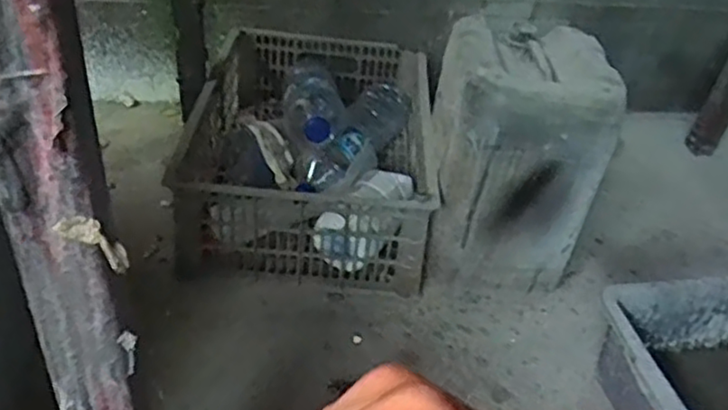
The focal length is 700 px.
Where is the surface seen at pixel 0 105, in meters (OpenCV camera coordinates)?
(-0.135, -0.037, 0.259)

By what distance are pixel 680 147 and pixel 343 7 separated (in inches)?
26.27

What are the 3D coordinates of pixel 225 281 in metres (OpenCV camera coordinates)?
(-0.172, 0.095, 0.864)

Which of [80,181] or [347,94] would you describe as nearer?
[80,181]

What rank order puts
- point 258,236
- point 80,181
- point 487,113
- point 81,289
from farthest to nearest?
point 258,236, point 487,113, point 81,289, point 80,181

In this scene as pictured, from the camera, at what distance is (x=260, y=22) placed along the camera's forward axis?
3.816 feet

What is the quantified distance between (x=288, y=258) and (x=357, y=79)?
417mm

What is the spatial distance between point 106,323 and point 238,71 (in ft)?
2.86

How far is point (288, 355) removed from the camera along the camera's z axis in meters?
0.80

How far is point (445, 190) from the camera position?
0.81 metres

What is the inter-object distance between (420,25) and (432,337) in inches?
22.52

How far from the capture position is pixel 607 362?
2.530ft

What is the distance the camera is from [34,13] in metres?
0.24

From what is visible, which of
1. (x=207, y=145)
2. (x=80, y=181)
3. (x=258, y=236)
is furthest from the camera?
(x=207, y=145)

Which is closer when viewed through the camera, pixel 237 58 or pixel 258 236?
pixel 258 236

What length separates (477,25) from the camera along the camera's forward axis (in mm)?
839

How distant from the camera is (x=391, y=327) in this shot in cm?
84.0

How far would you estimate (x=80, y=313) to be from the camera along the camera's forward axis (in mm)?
334

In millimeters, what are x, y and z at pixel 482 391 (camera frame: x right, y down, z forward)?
(133, 209, 779)

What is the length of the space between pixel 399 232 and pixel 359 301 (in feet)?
0.34

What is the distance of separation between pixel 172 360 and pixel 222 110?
0.44 meters

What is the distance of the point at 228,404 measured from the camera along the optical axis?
2.446ft

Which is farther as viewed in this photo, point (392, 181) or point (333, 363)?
point (392, 181)
